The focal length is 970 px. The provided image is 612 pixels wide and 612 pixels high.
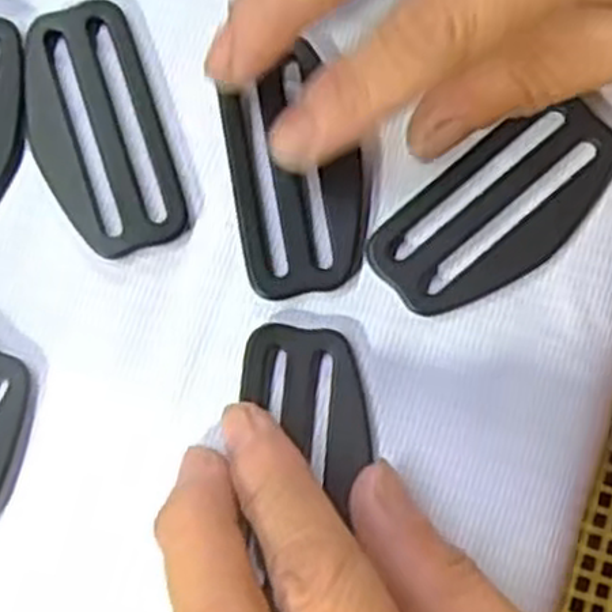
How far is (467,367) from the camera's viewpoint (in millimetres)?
207

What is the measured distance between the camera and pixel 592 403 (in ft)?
0.688

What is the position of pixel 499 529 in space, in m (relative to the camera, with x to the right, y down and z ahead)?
(0.040, 0.046, 0.202)

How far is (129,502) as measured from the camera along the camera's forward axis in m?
0.216

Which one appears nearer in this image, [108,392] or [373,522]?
[373,522]

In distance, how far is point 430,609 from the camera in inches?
7.17

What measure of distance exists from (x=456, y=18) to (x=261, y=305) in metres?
0.073

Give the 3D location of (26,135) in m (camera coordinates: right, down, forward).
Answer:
(-0.062, -0.038, 0.214)

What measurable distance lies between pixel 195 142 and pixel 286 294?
0.041 m

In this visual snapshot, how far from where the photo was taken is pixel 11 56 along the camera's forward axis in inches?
8.55

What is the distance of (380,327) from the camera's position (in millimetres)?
210

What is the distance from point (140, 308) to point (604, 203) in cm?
10.4

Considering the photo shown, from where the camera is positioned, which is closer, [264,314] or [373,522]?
[373,522]

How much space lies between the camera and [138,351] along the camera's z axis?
214 millimetres

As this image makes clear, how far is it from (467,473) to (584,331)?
0.132 ft

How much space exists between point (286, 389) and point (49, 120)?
0.262ft

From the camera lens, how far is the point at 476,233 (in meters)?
0.214

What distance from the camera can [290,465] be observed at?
0.607 ft

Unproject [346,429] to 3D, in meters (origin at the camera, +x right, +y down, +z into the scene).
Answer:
(0.008, 0.026, 0.207)

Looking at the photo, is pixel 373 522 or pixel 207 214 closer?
pixel 373 522

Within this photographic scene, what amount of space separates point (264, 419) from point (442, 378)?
40 millimetres
